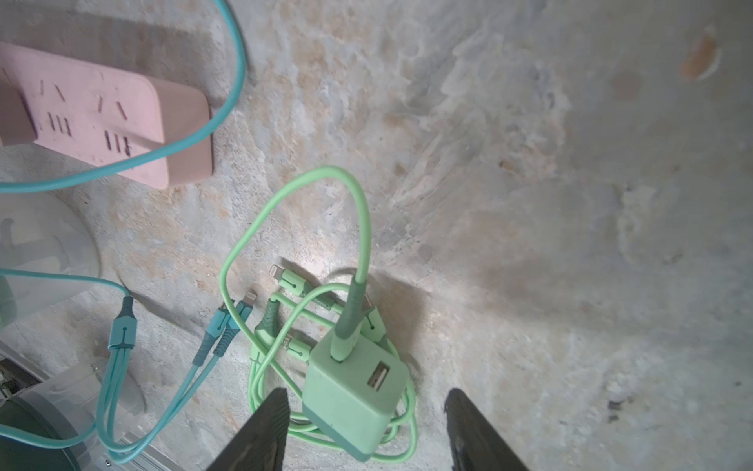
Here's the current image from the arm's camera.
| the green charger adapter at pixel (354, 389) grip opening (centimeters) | 3.9 |
